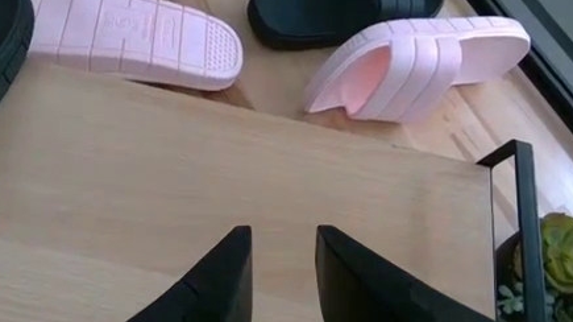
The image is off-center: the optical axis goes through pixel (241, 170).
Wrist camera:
### In meters, what are the coordinates of the black frame bar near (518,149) in a camera-aligned frame (x right, y down, z forward) whose origin is the gripper's fingertip point?
(0.142, -0.030, 0.130)

